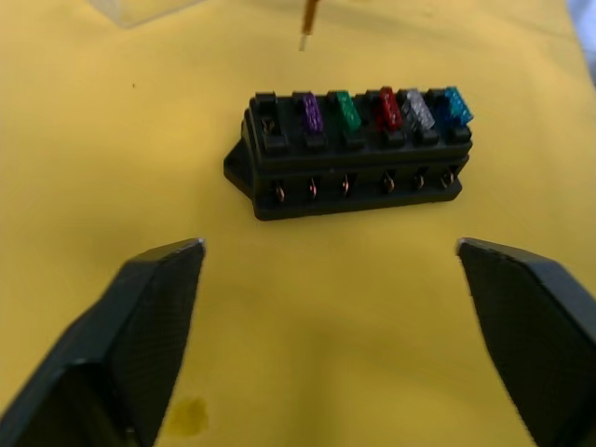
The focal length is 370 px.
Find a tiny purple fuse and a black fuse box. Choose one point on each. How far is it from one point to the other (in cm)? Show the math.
Tiny purple fuse: pixel (313, 120), depth ≈ 13.7 cm
Black fuse box: pixel (365, 162), depth ≈ 14.3 cm
Offset across the image ≈ 2.5 cm
Depth offset = 14.3 − 13.7 = 0.6 cm
Straight-line distance = √(offset across the image² + depth offset²) = √(2.5² + 0.6²) = 2.6 cm
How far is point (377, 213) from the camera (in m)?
0.167
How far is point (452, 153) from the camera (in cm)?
15.2
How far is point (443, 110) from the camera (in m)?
0.156
